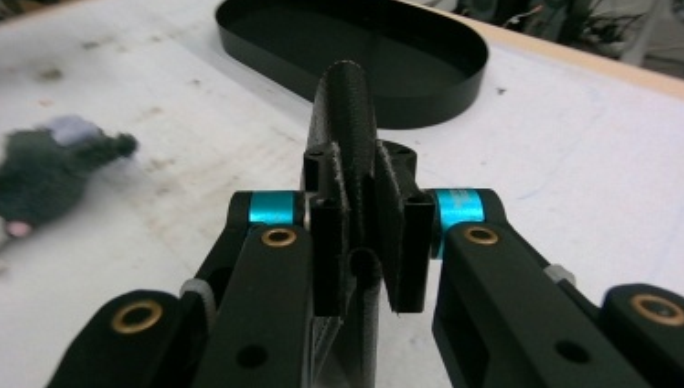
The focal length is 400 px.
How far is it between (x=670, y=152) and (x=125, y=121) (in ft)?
1.361

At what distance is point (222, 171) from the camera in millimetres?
282

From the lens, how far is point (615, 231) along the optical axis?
0.779 feet

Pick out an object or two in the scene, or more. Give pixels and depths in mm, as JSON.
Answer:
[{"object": "black oval tray", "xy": [368, 41], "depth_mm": 412}]

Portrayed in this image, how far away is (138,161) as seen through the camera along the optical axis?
29.2 cm

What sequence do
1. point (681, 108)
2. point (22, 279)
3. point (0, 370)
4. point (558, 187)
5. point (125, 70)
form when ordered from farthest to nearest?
point (125, 70)
point (681, 108)
point (558, 187)
point (22, 279)
point (0, 370)

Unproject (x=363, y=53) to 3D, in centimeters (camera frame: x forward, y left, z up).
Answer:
(39.3, -2.0, 13.8)

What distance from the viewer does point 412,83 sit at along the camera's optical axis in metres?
0.353

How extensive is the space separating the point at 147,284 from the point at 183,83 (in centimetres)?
22.1

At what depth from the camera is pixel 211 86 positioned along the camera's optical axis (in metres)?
0.363

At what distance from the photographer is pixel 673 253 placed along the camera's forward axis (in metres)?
0.226

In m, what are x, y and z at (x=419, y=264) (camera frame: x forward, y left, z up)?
(0.090, -0.017, -0.016)

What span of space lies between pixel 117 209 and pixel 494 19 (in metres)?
1.514

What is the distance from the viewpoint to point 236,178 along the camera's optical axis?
0.276 meters

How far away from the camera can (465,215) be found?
90 millimetres

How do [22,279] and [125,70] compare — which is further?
[125,70]

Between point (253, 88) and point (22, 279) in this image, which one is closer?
point (22, 279)

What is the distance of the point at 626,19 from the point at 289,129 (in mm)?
1942
